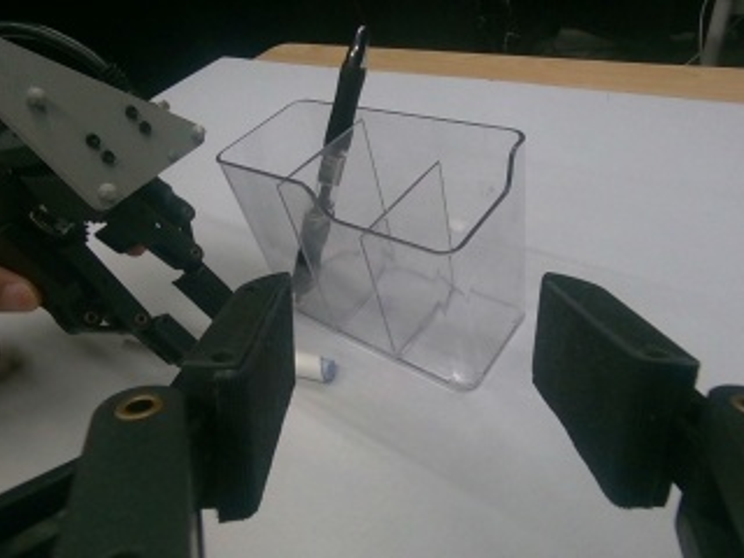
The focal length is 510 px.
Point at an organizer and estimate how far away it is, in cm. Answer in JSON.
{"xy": [398, 249], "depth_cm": 18.7}
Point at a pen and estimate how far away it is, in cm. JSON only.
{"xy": [317, 224], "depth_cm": 21.2}
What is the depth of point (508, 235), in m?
0.204
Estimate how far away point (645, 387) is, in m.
0.067
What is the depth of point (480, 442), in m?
0.214
